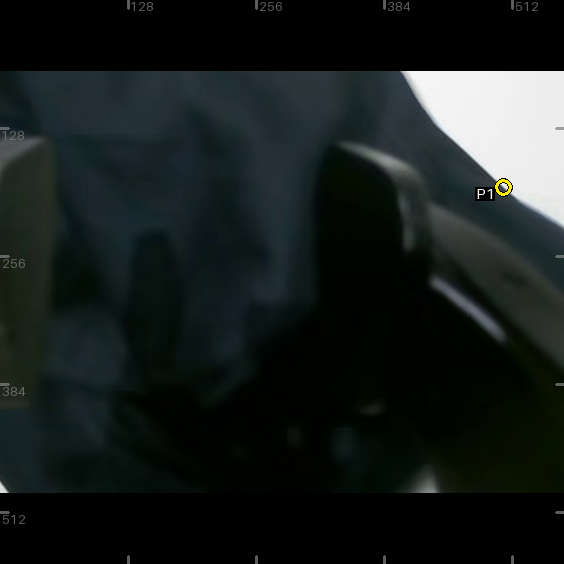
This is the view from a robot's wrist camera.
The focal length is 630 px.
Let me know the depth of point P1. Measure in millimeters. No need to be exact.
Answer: Close to 259 millimetres.
